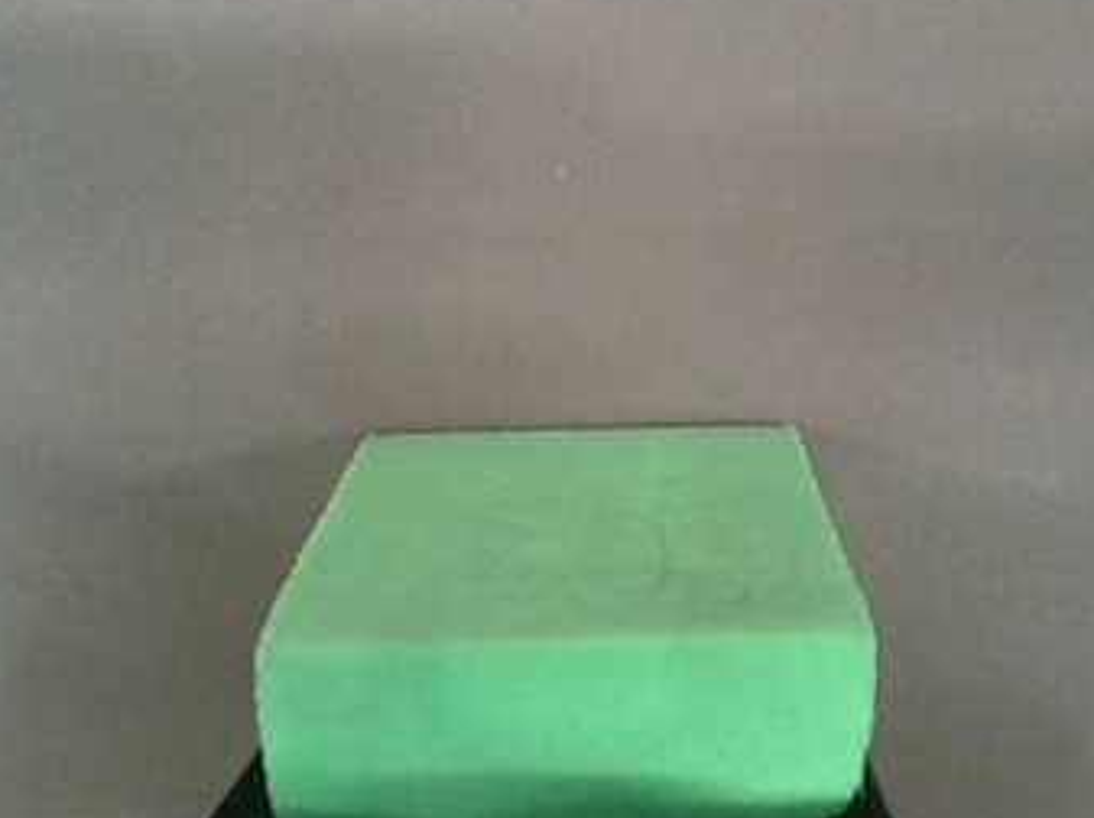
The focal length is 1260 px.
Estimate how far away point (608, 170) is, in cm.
16.1
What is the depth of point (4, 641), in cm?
18.5
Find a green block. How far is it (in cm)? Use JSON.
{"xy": [563, 657], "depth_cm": 11.8}
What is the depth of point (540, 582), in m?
0.128
